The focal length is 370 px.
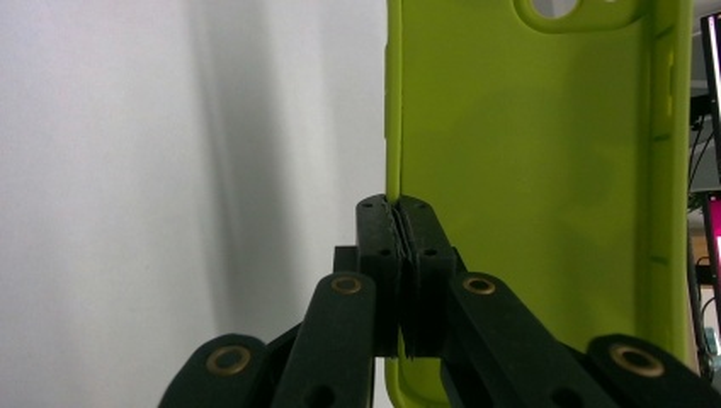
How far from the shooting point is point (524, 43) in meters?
0.097

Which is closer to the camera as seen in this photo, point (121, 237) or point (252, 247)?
point (121, 237)

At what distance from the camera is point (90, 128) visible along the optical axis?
0.373 feet

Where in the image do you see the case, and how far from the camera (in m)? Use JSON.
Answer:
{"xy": [526, 170], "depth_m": 0.098}

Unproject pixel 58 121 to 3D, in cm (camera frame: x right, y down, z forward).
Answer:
(-8.9, -2.5, 10.8)

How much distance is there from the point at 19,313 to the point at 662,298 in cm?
16.5

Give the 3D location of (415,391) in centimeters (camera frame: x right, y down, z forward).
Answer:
(1.6, 5.3, 10.5)

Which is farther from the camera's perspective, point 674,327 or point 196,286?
point 196,286

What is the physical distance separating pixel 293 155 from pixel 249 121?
0.084 feet

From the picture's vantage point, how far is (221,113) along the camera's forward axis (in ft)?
0.483

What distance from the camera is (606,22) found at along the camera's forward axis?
0.094m

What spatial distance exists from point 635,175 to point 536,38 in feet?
0.143

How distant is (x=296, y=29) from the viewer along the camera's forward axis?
18.0cm

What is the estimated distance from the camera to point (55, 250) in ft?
0.344

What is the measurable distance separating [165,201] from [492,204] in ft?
0.352

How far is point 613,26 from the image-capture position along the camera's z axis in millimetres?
94

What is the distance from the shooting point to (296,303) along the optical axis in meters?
0.166

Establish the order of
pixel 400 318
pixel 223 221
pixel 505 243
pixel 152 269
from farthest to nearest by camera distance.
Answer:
pixel 223 221, pixel 152 269, pixel 505 243, pixel 400 318
